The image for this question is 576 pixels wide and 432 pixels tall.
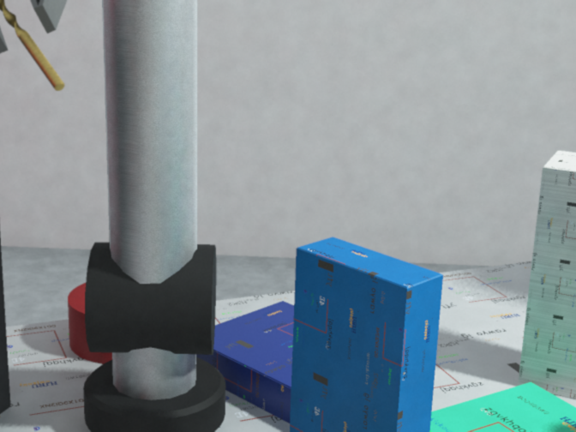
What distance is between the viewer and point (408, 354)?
62.7 cm

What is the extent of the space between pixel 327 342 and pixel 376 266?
0.222ft

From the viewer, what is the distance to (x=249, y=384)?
0.85m

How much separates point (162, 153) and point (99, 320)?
5.56 inches

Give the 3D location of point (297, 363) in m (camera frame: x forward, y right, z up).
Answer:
(0.697, 0.006, -0.105)

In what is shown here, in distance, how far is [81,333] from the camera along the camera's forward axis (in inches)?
36.31

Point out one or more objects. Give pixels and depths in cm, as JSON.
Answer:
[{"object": "box", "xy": [574, 273], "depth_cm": 85.6}]

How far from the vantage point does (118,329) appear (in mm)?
756

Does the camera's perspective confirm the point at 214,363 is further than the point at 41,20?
Yes

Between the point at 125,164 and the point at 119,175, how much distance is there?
0.44 inches

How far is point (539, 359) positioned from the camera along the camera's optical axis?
2.923 feet

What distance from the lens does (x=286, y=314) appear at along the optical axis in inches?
37.94

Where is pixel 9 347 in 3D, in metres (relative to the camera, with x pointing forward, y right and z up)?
(0.947, -0.272, -0.129)

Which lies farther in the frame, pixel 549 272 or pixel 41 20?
pixel 549 272

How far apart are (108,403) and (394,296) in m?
0.28

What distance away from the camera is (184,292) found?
0.75m

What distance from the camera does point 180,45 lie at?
2.306 feet
